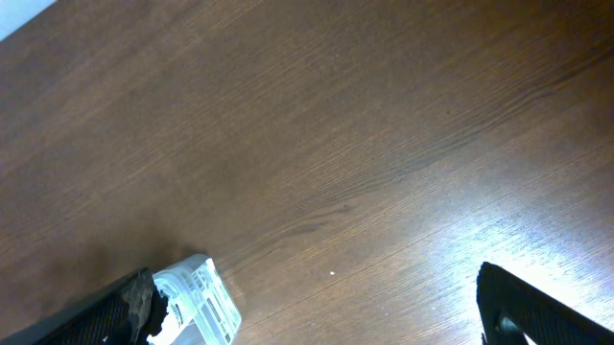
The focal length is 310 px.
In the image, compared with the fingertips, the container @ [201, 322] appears lower.
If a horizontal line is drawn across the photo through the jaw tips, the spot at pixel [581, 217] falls above it.
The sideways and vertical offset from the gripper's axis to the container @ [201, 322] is 10.4 cm to the left and 19.7 cm down.
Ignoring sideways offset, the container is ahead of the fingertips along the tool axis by 14.8 cm.
